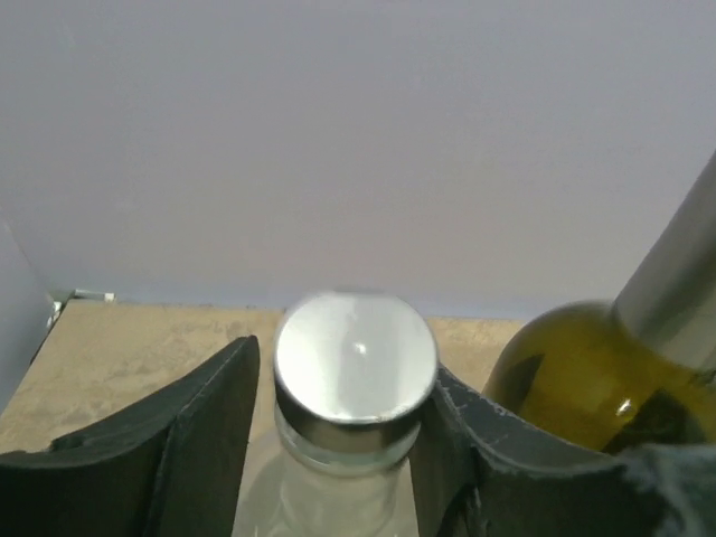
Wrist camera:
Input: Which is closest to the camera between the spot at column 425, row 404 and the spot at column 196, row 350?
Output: the spot at column 425, row 404
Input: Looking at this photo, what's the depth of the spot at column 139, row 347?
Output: roughly 38.4 centimeters
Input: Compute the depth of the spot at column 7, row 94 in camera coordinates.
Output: roughly 30.6 centimeters
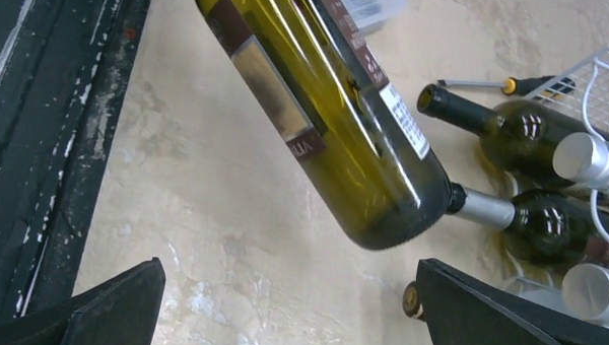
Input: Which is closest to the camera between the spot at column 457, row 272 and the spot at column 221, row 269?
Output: the spot at column 457, row 272
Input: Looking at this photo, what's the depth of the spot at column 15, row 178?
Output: roughly 30.2 centimeters
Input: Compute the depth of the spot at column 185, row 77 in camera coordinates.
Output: roughly 38.3 centimeters
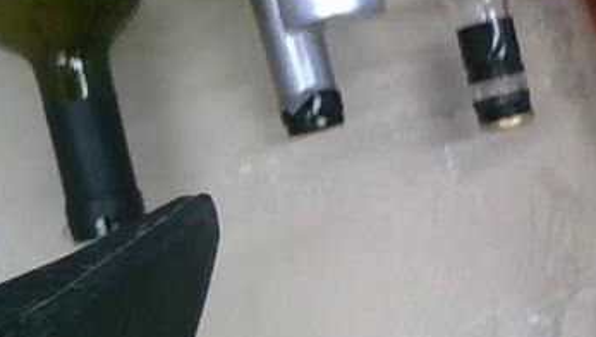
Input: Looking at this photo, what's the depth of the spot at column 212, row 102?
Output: roughly 38.1 centimeters
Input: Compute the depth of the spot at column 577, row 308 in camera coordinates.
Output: roughly 40.8 centimeters
